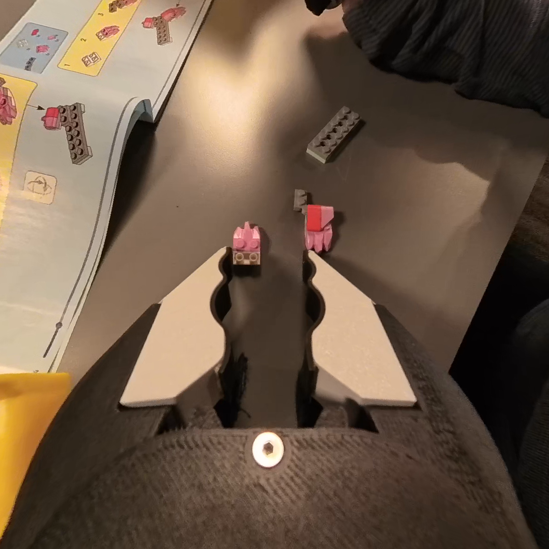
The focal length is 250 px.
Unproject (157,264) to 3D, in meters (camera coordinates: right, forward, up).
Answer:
(-0.069, 0.147, 0.006)

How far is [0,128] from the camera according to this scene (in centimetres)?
13.7

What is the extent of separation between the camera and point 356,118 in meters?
0.188

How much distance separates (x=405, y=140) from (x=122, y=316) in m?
0.230

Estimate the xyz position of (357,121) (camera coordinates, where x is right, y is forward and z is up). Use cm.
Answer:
(6.1, 18.8, 11.2)

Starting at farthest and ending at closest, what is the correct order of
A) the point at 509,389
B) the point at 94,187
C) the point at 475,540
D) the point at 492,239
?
1. the point at 509,389
2. the point at 492,239
3. the point at 94,187
4. the point at 475,540

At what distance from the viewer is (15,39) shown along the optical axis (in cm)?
18.5

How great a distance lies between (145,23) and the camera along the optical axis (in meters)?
0.205

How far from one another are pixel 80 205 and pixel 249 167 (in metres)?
0.105

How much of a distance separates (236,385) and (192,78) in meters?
0.221

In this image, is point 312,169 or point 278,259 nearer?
point 278,259

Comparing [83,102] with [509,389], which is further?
[509,389]

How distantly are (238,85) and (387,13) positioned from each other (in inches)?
4.53

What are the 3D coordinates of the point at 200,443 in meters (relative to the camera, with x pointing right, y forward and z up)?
(-0.015, 0.050, -0.034)

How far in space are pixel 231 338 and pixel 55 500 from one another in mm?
95

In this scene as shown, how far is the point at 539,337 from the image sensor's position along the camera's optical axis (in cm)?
21.9

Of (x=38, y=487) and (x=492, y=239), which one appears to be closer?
(x=38, y=487)

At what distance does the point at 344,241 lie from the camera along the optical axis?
6.46 inches

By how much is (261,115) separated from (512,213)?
0.196 m

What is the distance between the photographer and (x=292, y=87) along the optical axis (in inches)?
7.89

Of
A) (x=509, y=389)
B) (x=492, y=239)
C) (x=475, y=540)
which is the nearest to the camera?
(x=475, y=540)

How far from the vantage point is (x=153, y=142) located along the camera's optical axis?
6.77 inches

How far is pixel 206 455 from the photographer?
0.048m
